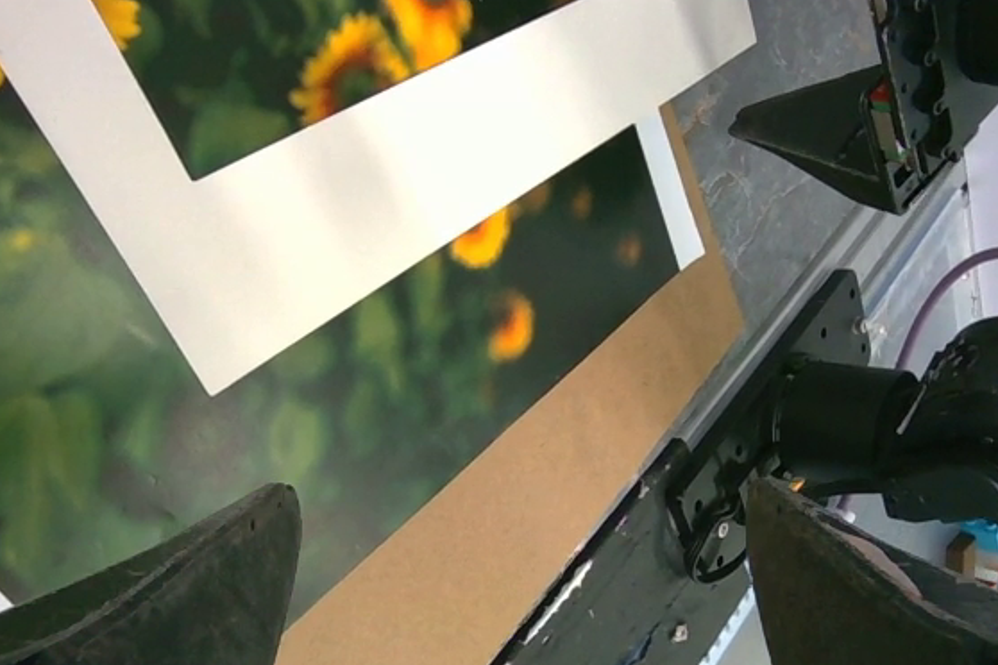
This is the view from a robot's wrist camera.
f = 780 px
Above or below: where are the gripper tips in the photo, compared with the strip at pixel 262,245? below
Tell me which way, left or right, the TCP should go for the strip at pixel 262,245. left
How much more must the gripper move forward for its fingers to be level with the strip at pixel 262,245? roughly 88 millimetres
